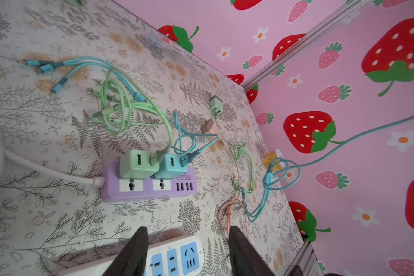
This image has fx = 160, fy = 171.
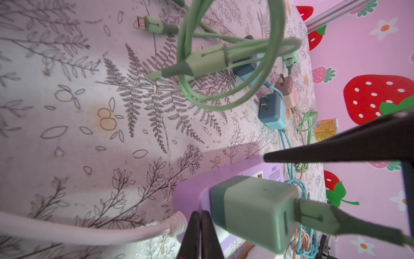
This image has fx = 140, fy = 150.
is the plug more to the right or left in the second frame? right
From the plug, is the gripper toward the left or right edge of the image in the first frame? right
